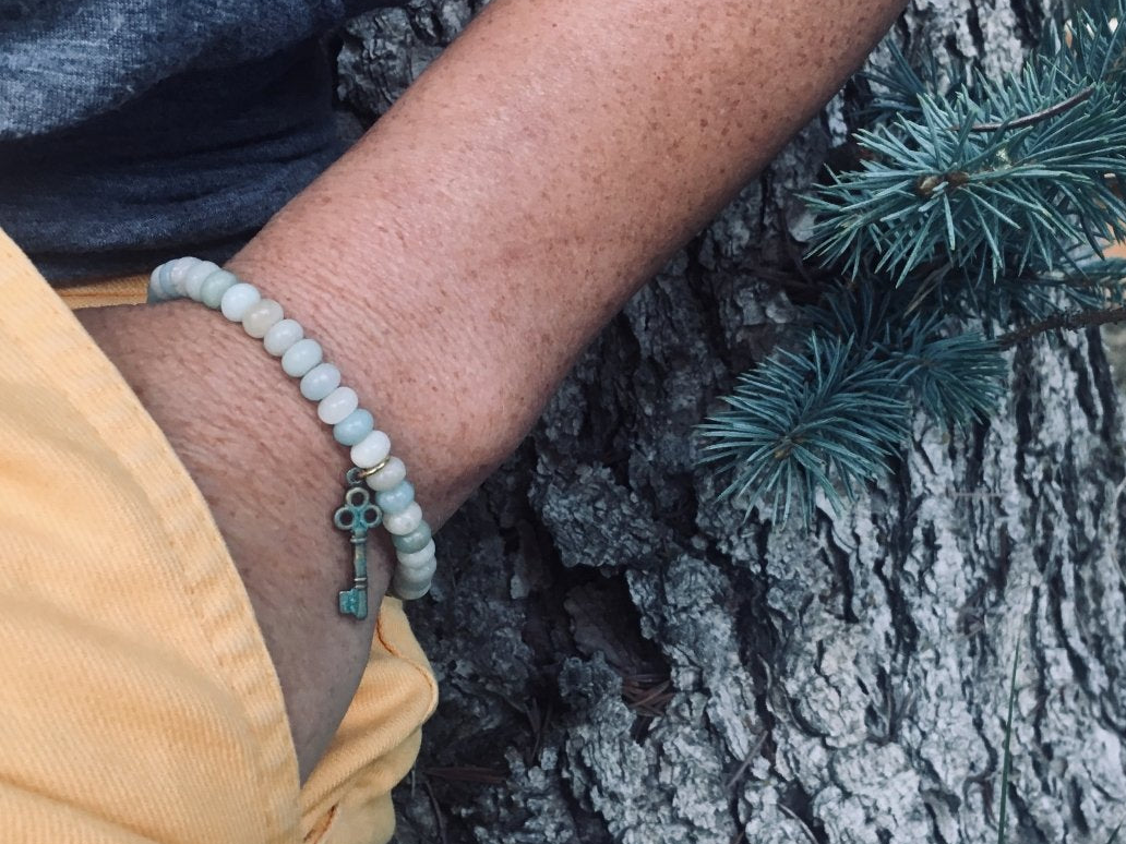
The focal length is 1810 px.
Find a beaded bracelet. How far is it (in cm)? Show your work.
Pixel: (336, 413)
Opposite edges: (208, 258), (431, 586)
Size in pixels = √((431 − 208)² + (586 − 258)²) = 397 px
True size ≈ 6.0 cm
Depth = focal length × true size / size in pixels = 1810 × 6.0 / 397 = 27.4 cm
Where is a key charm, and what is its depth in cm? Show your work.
Pixel: (358, 530)
Opposite edges: (354, 469), (355, 616)
Size in pixels = √((355 − 354)² + (616 − 469)²) = 147 px
True size ≈ 2.2 cm
Depth = focal length × true size / size in pixels = 1810 × 2.2 / 147 = 27.1 cm
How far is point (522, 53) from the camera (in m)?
0.290
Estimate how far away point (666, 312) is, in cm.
39.9
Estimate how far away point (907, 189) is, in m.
0.313
